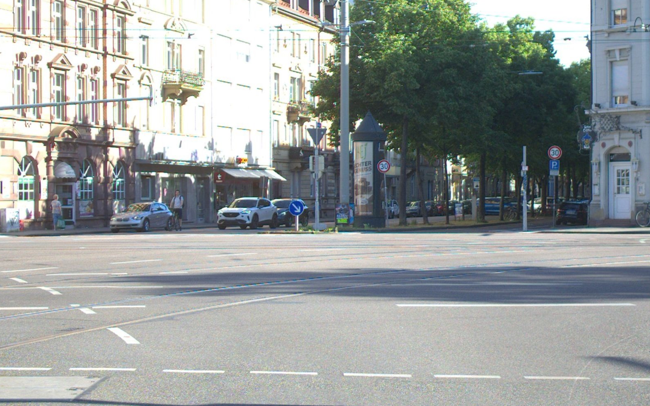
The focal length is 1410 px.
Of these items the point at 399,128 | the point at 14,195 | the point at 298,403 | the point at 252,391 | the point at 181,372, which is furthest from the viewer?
the point at 399,128

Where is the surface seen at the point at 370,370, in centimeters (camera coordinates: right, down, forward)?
(36, 133, 1121)

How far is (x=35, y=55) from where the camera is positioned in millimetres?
65403

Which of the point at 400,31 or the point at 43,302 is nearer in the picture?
the point at 43,302

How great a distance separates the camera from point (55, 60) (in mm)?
67402

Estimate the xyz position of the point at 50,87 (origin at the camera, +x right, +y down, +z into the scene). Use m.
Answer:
(-13.11, -5.46, 67.33)

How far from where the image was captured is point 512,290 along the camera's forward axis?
19.3m

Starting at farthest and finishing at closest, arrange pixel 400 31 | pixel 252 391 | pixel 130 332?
pixel 400 31 → pixel 130 332 → pixel 252 391

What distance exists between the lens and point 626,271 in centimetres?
2325

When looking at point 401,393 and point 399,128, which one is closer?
point 401,393

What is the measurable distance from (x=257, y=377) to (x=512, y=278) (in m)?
11.6

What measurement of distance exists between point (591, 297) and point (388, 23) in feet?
164

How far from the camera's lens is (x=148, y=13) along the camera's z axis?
7696cm

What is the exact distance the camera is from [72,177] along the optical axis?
70080 millimetres

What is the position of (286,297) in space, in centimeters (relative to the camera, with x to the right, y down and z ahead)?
(-49, 120, 1807)

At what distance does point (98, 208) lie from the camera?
2848 inches

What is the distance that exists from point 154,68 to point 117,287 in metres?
59.3

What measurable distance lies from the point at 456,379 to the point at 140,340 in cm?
356

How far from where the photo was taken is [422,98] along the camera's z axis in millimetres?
68482

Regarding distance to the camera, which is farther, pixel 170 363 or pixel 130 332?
pixel 130 332

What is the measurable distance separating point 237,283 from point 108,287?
1951 mm

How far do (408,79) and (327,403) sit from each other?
187 feet

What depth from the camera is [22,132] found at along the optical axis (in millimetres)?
63567
